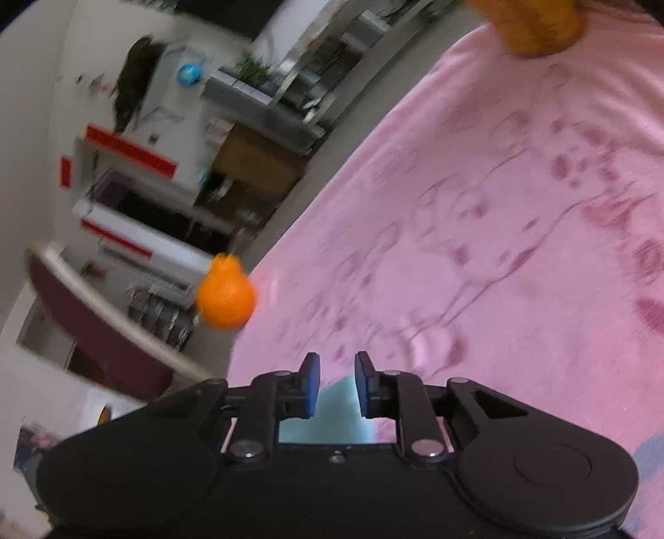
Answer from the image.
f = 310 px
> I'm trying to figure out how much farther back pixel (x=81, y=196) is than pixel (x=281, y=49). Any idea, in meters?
0.97
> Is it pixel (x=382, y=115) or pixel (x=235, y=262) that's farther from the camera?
pixel (x=382, y=115)
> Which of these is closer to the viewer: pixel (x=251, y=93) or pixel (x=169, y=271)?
pixel (x=251, y=93)
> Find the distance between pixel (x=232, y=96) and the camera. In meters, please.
1.71
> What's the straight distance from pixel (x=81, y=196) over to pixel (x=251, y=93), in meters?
2.60
